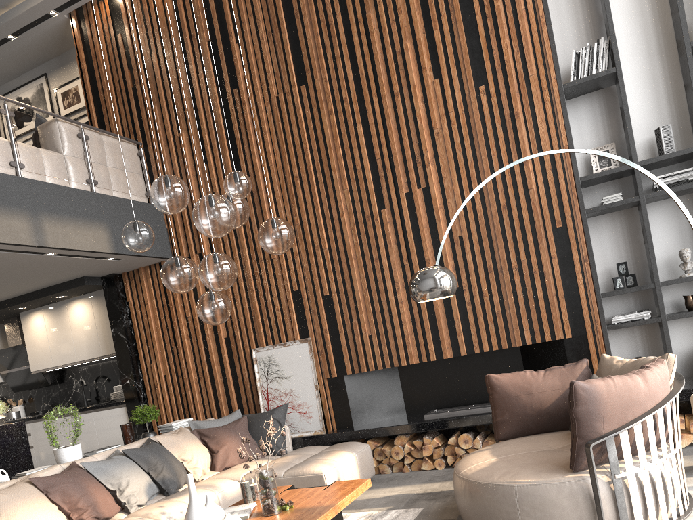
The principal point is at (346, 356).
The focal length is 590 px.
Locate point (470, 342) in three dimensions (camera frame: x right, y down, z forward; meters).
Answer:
(1.15, -0.13, 5.51)

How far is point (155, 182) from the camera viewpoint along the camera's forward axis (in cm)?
330

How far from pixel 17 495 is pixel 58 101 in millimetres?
6071

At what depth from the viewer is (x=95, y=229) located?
227 inches

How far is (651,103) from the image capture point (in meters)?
5.17

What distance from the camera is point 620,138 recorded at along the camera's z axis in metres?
5.29

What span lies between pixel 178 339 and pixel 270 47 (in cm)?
326

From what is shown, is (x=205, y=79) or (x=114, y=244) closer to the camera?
(x=114, y=244)

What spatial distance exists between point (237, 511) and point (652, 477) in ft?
8.02

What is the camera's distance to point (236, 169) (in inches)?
249

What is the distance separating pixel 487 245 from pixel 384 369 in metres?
1.69

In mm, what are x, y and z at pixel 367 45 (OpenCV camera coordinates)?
(202, -2950, 5613)

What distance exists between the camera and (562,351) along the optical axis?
5242 mm

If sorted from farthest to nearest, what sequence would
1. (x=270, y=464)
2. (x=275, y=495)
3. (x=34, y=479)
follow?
1. (x=270, y=464)
2. (x=34, y=479)
3. (x=275, y=495)

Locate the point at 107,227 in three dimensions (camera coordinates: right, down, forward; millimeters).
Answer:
(-2380, -1283, 5911)

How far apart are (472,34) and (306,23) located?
1674mm

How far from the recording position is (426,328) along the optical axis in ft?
18.5

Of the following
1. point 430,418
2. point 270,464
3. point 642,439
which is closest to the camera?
point 642,439

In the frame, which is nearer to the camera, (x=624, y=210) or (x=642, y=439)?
(x=642, y=439)

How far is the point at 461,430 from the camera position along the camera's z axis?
5.98 m

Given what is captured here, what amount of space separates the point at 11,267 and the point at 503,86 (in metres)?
4.88

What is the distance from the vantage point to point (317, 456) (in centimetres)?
519

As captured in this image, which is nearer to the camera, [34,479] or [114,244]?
[34,479]
